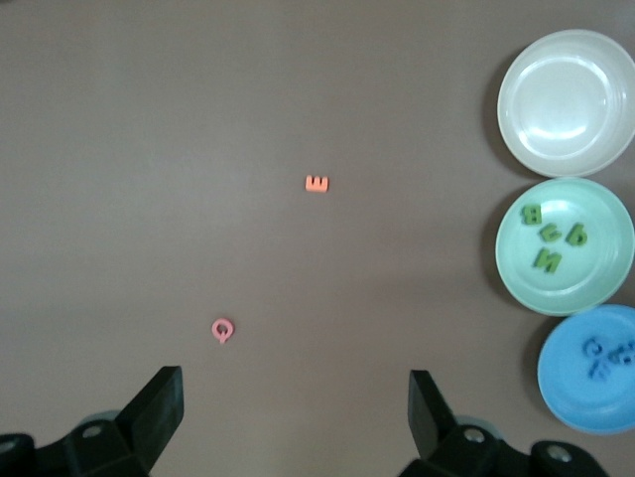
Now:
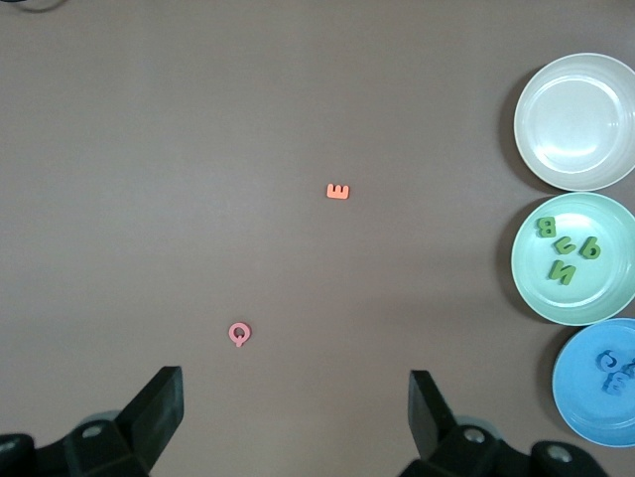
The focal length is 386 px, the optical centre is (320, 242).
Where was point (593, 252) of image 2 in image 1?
[580, 239]
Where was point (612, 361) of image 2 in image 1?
[598, 348]
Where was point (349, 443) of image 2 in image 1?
[336, 434]
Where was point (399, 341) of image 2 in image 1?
[383, 333]
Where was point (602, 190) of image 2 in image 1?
[590, 175]
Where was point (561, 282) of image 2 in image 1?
[546, 270]
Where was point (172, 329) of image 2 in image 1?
[155, 327]
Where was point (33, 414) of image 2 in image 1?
[22, 414]
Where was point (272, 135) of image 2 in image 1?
[247, 127]
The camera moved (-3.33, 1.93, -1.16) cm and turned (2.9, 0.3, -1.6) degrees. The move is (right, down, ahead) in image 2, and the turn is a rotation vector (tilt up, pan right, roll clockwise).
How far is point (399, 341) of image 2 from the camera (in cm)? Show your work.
In image 1: (383, 333)
Lens distortion: small
With the camera's turn undone = (383, 333) rotated by (-2.9, -0.3, 1.6) degrees = (379, 356)
Disparity in x = 379 - 399 = -20 px
Pixels from centre = 379 - 320 = 59 px
Depth = (focal length × move right - pixels from centre × move ahead) / disparity = (386 × (-3.33) - 59 × (-1.16)) / (-20) = (-1285.38 - (-68.44)) / (-20) = -1216.94 / (-20) = 60.8 cm
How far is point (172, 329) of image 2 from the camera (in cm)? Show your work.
In image 1: (155, 327)
Lens distortion: small
With the camera's turn undone = (155, 327) rotated by (-2.9, -0.3, 1.6) degrees = (148, 343)
Disparity in x = 148 - 172 = -24 px
Pixels from centre = 148 - 320 = -172 px
Depth = (focal length × move right - pixels from centre × move ahead) / disparity = (386 × (-3.33) - (-172) × (-1.16)) / (-24) = (-1285.38 - 199.52) / (-24) = -1484.9 / (-24) = 61.9 cm
